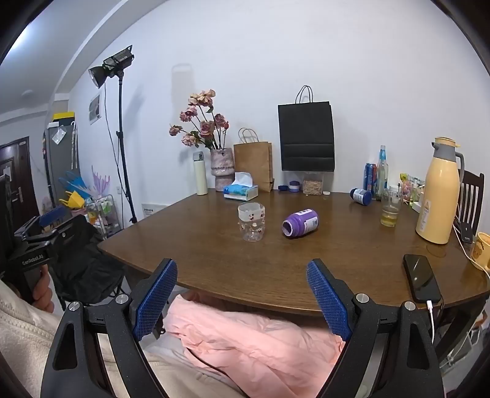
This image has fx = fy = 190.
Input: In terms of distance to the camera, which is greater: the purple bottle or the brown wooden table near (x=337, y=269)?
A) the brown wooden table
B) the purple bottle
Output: B
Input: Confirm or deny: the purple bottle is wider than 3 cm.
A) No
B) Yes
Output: B
